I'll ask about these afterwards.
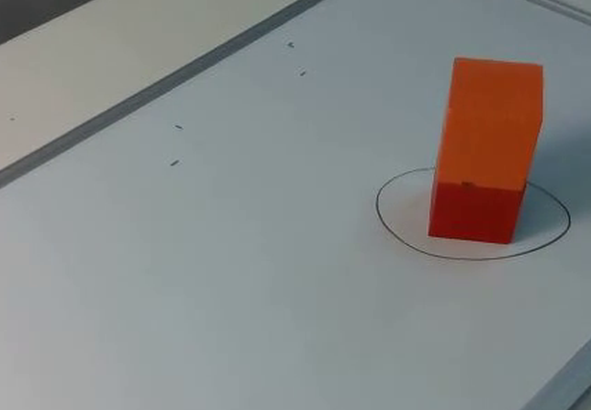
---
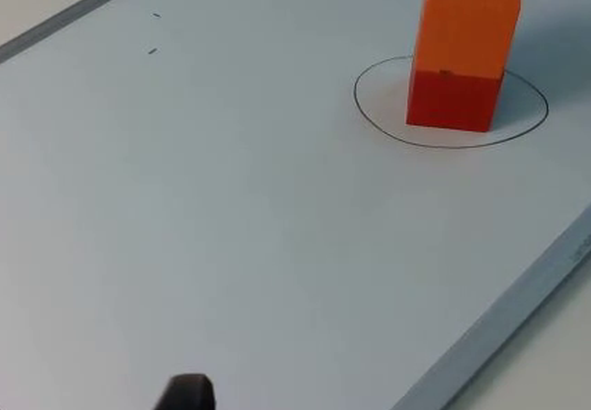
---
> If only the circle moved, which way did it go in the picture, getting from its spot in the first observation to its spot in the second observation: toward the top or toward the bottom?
Toward the top.
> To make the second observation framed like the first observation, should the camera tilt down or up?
Up.
